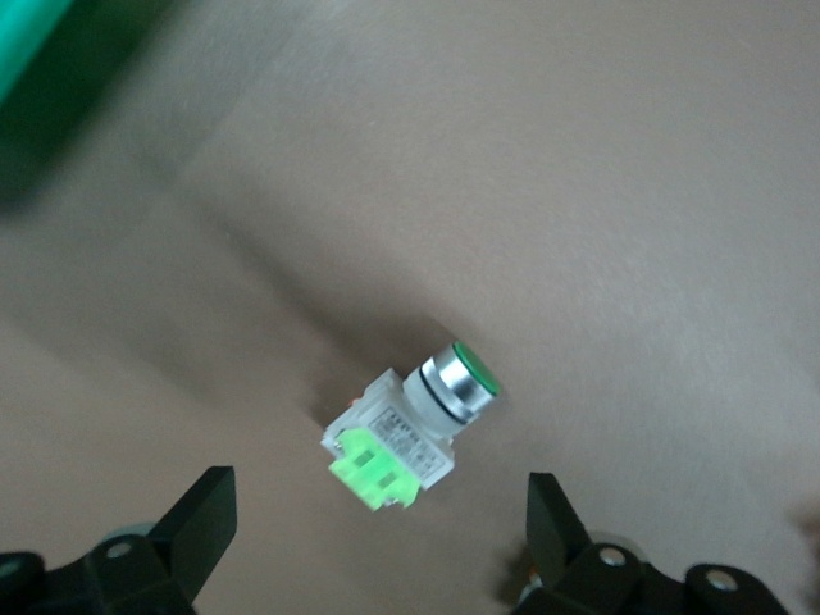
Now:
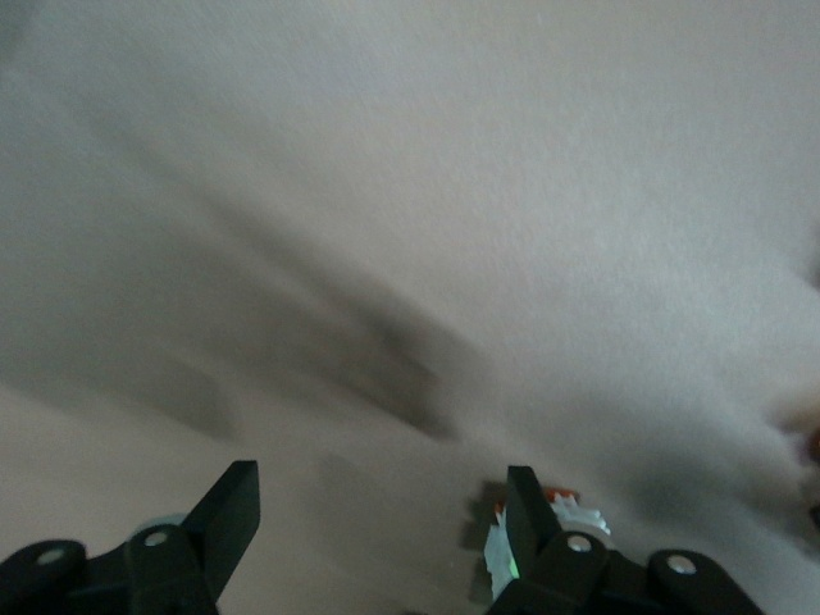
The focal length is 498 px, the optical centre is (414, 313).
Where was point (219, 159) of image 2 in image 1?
[338, 254]
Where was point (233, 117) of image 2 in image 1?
[355, 223]
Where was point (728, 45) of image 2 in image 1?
[770, 203]
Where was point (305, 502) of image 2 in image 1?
[364, 547]
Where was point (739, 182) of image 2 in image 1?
[774, 313]
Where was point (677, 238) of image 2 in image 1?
[715, 355]
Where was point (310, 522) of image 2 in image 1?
[366, 565]
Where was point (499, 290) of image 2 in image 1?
[556, 382]
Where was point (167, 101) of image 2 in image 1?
[304, 206]
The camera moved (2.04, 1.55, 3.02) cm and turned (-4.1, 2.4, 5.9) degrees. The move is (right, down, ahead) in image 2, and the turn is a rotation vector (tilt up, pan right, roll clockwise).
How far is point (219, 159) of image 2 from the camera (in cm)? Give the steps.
Same point in image 1: (338, 254)
Lens distortion: small
With the camera's turn undone = (338, 254) rotated by (4.1, -2.4, -5.9) degrees = (308, 226)
Disparity in x = 308 - 219 = 89 px
Pixels from centre = 308 - 414 = -106 px
Depth = (focal length × move right - pixels from centre × move ahead) / disparity = (498 × 2.04 - (-106) × 3.02) / 89 = (1015.92 - (-320.12)) / 89 = 1336.04 / 89 = 15.0 cm
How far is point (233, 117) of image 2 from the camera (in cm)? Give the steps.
Same point in image 1: (355, 223)
Lens distortion: small
With the camera's turn undone = (355, 223) rotated by (4.1, -2.4, -5.9) degrees = (322, 193)
Disparity in x = 322 - 233 = 89 px
Pixels from centre = 322 - 414 = -92 px
Depth = (focal length × move right - pixels from centre × move ahead) / disparity = (498 × 2.04 - (-92) × 3.02) / 89 = (1015.92 - (-277.84)) / 89 = 1293.76 / 89 = 14.5 cm
